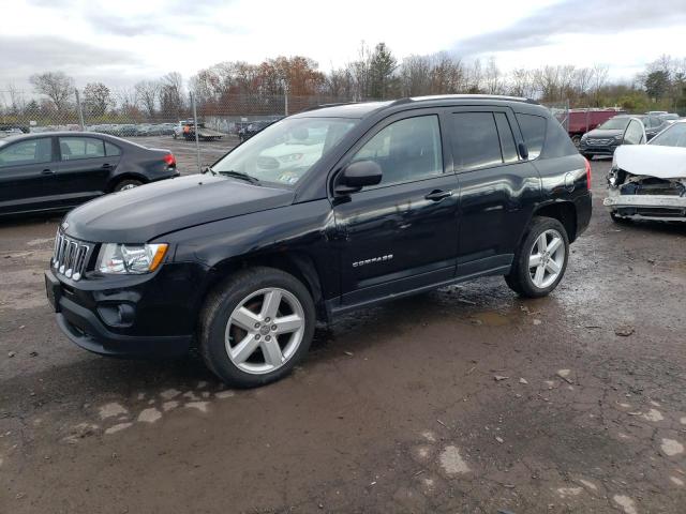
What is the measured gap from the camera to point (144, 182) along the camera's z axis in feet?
31.6

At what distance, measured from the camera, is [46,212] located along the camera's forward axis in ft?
30.0

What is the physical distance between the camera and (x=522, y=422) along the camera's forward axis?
324cm

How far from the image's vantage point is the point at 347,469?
110 inches

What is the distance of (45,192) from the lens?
8.96 metres

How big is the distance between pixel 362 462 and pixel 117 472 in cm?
126

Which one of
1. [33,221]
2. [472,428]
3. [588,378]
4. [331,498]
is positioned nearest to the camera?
[331,498]

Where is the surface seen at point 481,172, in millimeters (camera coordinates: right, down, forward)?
(1167, -707, 4578)

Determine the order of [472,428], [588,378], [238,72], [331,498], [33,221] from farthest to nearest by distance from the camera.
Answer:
[238,72] > [33,221] > [588,378] > [472,428] > [331,498]

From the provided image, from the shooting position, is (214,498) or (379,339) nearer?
(214,498)

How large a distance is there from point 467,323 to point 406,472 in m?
2.21

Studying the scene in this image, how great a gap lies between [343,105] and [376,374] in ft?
7.73

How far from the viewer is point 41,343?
4387 millimetres

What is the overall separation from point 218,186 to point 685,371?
361 centimetres

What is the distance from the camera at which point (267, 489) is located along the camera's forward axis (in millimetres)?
2664

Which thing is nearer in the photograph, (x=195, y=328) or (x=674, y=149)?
(x=195, y=328)

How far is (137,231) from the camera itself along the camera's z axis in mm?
3275

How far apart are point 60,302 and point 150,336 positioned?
750 millimetres

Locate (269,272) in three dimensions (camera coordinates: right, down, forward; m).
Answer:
(-0.48, 0.10, 3.55)

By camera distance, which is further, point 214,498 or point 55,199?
point 55,199

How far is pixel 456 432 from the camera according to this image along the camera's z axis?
3139mm

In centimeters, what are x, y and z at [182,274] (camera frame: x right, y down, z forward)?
(-96, 11, 325)

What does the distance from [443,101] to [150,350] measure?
3.00m
